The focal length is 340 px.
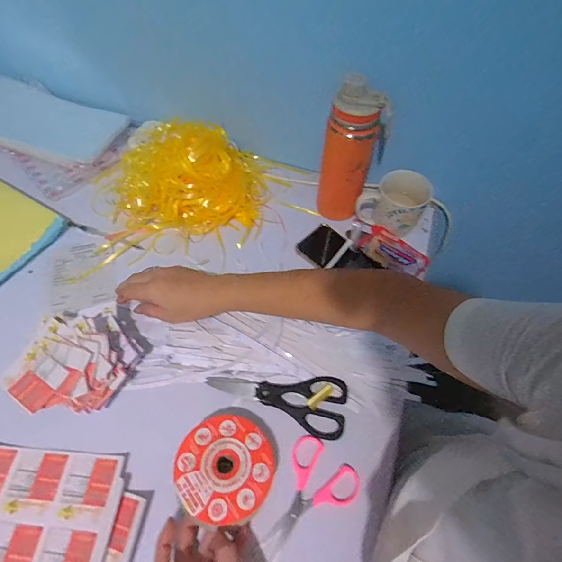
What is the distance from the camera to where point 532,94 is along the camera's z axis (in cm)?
28.0

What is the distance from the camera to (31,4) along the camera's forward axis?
64.6 centimetres

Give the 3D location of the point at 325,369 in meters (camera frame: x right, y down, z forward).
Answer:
(0.062, 0.125, 0.476)

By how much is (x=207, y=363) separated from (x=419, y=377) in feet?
0.97

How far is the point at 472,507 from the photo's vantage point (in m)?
0.24

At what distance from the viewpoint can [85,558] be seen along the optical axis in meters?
0.37

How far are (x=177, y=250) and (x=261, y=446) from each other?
34.5 cm

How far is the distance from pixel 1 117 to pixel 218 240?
590mm

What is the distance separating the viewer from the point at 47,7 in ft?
2.12

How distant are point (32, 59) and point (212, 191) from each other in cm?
51.9

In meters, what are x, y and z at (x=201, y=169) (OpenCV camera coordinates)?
(-0.136, -0.189, 0.574)

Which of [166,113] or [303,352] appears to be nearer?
[303,352]

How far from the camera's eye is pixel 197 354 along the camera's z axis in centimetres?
48.3

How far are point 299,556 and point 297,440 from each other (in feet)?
0.39

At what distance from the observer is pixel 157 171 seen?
56.7 cm

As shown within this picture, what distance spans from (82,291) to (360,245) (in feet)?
1.51

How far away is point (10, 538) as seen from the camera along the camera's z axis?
38.4 cm

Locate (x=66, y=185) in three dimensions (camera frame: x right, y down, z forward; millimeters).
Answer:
(-408, -180, 642)

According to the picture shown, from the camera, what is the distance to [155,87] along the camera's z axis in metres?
0.72

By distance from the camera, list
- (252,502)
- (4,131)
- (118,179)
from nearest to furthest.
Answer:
(252,502) → (118,179) → (4,131)

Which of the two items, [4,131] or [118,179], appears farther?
[4,131]

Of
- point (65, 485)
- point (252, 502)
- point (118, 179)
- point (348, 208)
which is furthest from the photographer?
point (118, 179)
